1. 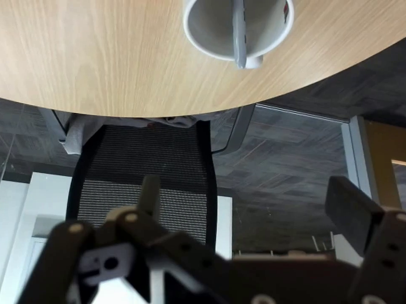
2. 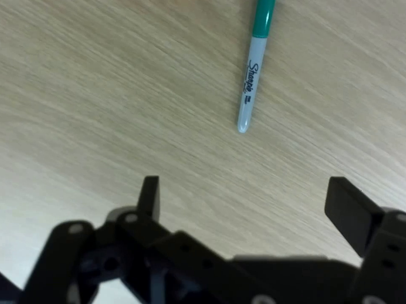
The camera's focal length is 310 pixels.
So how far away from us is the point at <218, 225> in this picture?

358 mm

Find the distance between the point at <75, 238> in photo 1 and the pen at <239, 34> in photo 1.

227 mm

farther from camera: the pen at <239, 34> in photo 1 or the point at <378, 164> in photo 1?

the point at <378, 164> in photo 1

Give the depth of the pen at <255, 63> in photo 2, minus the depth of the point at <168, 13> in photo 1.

-108 mm

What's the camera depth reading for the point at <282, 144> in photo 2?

303 mm

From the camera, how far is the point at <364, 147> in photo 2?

302 mm

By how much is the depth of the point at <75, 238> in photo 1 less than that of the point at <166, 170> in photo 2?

222 mm

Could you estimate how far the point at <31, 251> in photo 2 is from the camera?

394 mm

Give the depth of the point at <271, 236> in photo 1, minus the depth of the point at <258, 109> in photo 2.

5219 mm

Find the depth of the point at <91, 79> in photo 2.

273 mm

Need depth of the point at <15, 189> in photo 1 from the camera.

2894 mm

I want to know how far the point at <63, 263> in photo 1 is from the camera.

88 mm

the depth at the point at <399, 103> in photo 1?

1905 mm

